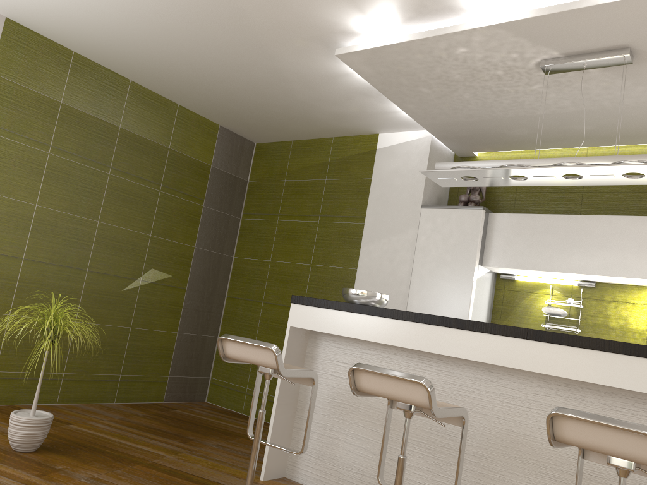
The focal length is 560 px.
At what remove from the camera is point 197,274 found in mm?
5510

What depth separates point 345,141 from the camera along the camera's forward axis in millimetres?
5313

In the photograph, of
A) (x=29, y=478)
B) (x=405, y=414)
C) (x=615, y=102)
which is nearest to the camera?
(x=405, y=414)

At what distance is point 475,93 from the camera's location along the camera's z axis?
3.76 meters

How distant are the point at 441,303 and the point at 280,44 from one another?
2.27 meters

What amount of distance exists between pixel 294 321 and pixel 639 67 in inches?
96.4

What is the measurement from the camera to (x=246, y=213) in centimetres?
591

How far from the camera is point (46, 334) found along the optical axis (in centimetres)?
305

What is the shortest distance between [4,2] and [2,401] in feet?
9.26

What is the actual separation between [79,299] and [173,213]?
3.83ft

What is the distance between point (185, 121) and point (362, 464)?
3.53 m

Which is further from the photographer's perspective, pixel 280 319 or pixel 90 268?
pixel 280 319

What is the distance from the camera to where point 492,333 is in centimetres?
274

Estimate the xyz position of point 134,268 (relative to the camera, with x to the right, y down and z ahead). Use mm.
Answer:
(-1666, 232, 4949)

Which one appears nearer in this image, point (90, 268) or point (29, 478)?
point (29, 478)

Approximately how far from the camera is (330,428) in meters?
3.42

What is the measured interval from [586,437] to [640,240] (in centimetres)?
236

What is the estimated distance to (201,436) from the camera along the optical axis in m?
4.23

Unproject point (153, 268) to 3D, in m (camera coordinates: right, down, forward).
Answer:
(-1.55, 0.24, 5.11)

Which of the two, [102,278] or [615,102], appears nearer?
[615,102]

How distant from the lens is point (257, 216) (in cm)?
581

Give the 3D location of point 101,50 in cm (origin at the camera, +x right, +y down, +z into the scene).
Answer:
(-171, -148, 431)

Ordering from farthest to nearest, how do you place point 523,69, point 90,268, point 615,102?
point 90,268 → point 615,102 → point 523,69
